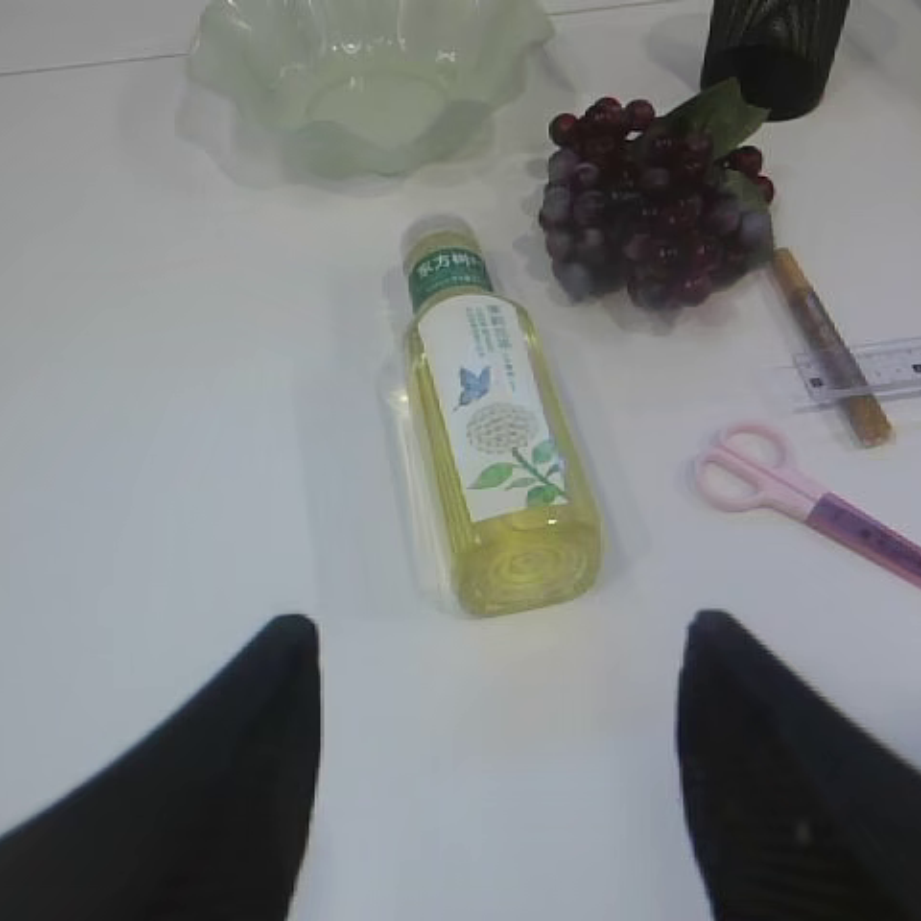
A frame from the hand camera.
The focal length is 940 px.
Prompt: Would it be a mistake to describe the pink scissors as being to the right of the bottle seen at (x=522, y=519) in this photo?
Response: No.

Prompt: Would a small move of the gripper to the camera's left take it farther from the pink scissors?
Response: Yes.

